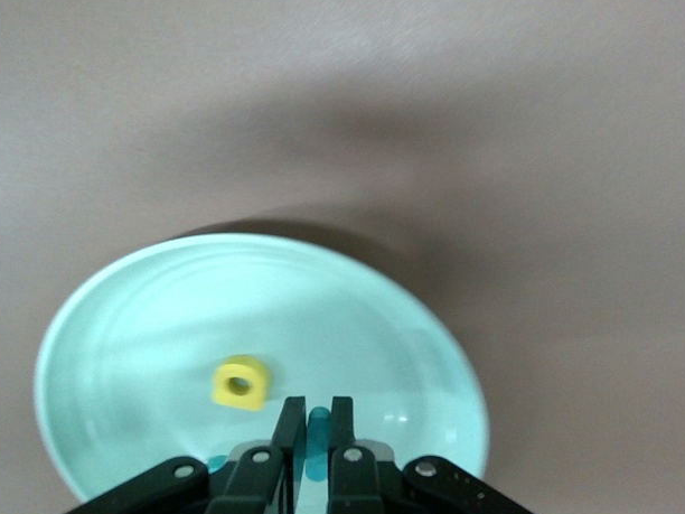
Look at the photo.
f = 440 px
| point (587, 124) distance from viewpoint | 15.9 cm |
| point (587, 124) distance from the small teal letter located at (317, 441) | 14.9 cm |
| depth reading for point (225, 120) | 16.5 cm |
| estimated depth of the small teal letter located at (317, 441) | 14.4 cm |
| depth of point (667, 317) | 18.6 cm |
